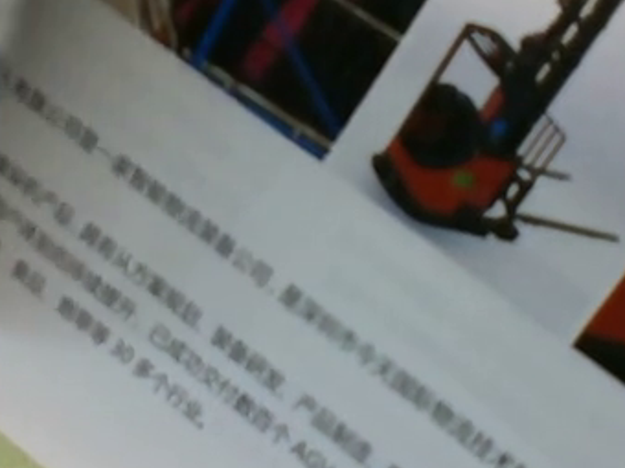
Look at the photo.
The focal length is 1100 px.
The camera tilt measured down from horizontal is 70 deg.
